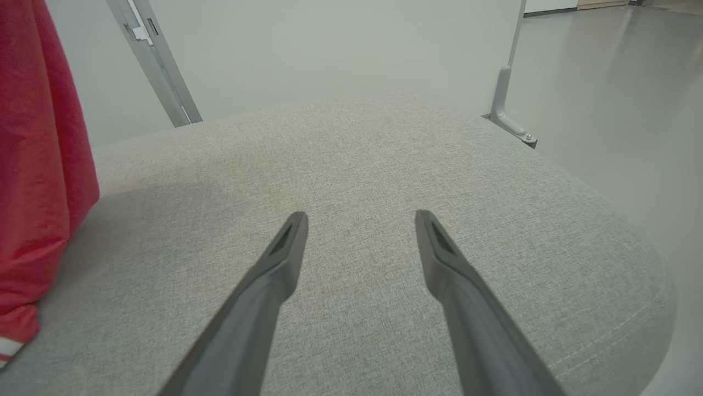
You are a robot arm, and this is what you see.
the depth at pixel (256, 243)? Answer: 21.6 cm
does pixel (650, 312) exceed 32 cm in distance from the camera
Return a boolean. Answer: false
Can you tell how far pixel (111, 316) is from the camera? Answer: 18.1 cm
Range to pixel (235, 58)? Answer: 60.4 cm
Judge whether pixel (195, 245) lies more than 40 cm away from the camera. Return a boolean. Answer: false
Could you estimate how far pixel (190, 328) is from the camera? Answer: 17.2 cm
Is the camera more than 9 cm away from pixel (360, 258)? Return a boolean. Answer: true
